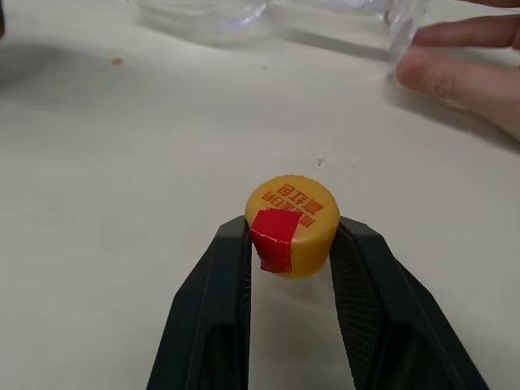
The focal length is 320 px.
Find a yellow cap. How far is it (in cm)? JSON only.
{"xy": [292, 220], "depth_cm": 8.5}
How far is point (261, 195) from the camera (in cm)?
9.5
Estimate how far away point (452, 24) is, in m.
0.20
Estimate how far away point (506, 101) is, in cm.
14.6
